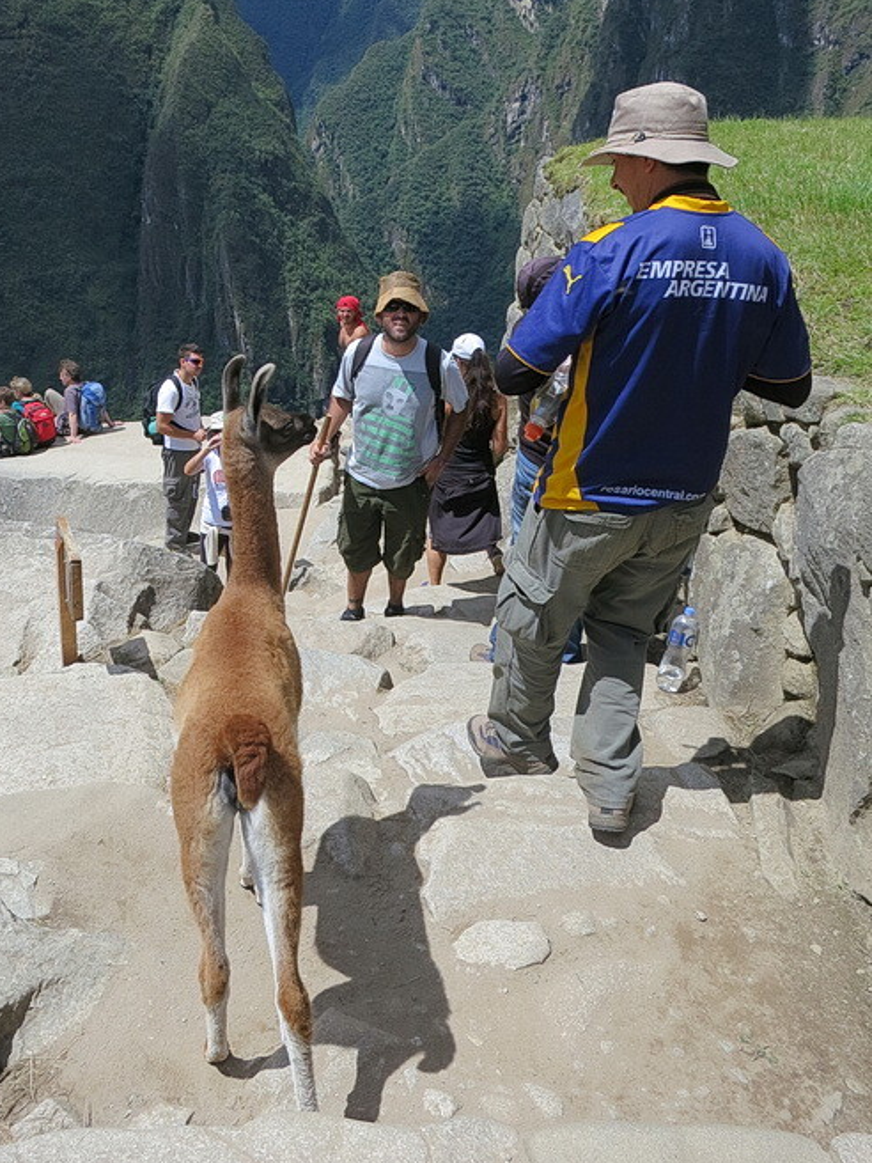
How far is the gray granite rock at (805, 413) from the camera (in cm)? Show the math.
Opposite edges: (732, 420), (844, 393)
Real span: about 40.9 cm
Apparent span = sqrt((844 - 732)^2 + (420 - 393)^2) = 115 px
Focal length: about 1020 px
Depth = focal length * real span / apparent span = 1020 * 40.9 / 115 = 362.8 cm
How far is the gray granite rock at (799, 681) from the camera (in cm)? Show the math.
Opposite edges: (795, 658), (795, 700)
Real span: about 14.7 cm
Apparent span = 700 - 658 = 42 px
Depth = focal length * real span / apparent span = 1020 * 14.7 / 42 = 357.0 cm
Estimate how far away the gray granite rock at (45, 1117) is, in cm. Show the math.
Opposite edges: (8, 1135), (81, 1118)
Real span: about 17.8 cm
Apparent span = sqrt((81 - 8)^2 + (1135 - 1118)^2) = 75 px
Depth = focal length * real span / apparent span = 1020 * 17.8 / 75 = 242.1 cm
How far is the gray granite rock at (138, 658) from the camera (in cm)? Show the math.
Opposite edges: (109, 646), (172, 658)
Real span: about 31.1 cm
Apparent span = sqrt((172 - 109)^2 + (658 - 646)^2) = 64 px
Depth = focal length * real span / apparent span = 1020 * 31.1 / 64 = 495.7 cm
